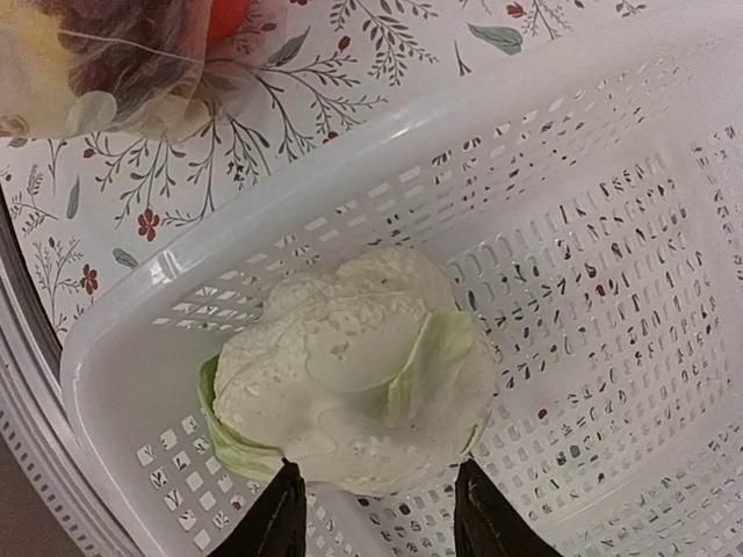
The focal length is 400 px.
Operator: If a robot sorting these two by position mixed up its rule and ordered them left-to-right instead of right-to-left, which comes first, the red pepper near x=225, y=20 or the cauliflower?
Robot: the red pepper
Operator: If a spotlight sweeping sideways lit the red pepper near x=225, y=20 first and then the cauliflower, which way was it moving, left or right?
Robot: right
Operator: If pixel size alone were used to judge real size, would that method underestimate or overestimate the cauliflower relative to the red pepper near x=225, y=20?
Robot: overestimate
